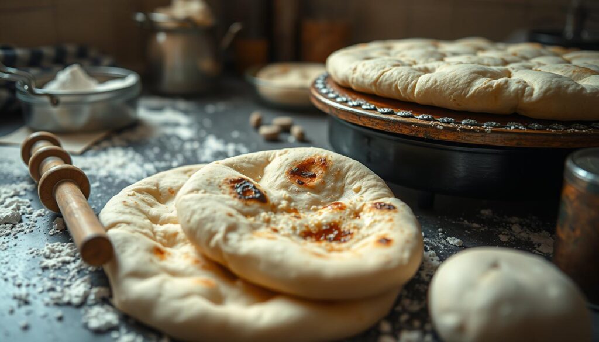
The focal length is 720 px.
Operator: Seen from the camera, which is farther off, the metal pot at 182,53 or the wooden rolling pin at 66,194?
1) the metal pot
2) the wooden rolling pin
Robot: 1) the metal pot
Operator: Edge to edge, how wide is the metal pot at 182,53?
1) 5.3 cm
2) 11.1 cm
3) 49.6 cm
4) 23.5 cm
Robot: 2) 11.1 cm
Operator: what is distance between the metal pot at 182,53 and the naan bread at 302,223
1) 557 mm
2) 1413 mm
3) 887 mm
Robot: 1) 557 mm
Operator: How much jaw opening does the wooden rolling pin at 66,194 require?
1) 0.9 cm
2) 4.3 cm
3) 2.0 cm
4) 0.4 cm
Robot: 2) 4.3 cm
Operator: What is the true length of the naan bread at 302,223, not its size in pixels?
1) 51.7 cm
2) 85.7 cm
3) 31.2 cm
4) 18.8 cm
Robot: 4) 18.8 cm
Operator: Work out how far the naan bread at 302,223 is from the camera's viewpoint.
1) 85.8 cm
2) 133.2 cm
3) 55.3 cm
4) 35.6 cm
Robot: 3) 55.3 cm
